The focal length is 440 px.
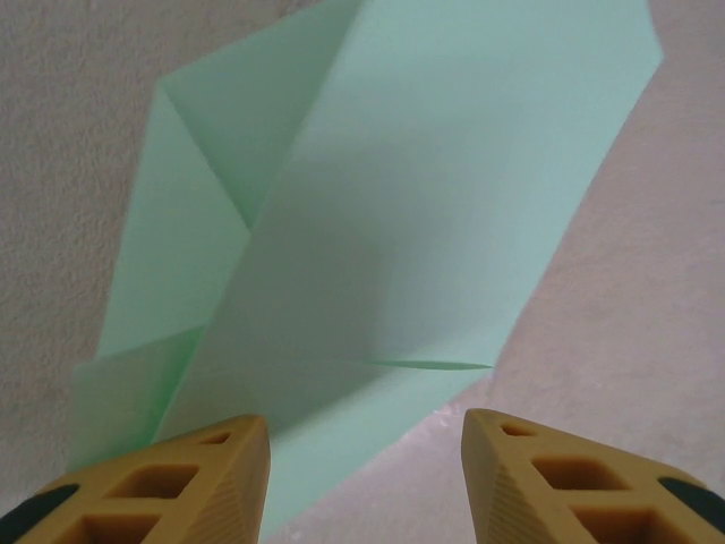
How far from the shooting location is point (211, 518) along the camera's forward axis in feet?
0.20

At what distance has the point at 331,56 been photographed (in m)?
0.10

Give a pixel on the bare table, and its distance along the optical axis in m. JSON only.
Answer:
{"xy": [646, 340], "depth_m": 0.165}

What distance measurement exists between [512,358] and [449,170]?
66mm

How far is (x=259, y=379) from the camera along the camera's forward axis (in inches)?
3.94

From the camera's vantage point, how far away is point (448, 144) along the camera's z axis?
112 millimetres

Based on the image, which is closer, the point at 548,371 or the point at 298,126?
the point at 298,126

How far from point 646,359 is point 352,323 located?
12.8 centimetres

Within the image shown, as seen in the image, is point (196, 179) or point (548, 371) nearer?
point (196, 179)

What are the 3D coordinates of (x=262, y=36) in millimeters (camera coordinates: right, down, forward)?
(-21, -52, 98)

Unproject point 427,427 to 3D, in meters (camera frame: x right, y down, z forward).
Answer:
(0.021, 0.047, 0.131)

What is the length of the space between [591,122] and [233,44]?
0.11 meters

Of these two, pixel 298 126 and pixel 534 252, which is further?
pixel 534 252

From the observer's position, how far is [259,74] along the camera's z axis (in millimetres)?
99

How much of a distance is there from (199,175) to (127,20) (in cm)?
3.3

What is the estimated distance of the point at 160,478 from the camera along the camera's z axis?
7.3 cm

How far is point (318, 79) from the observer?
10.3cm

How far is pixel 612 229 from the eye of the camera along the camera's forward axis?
0.15 meters
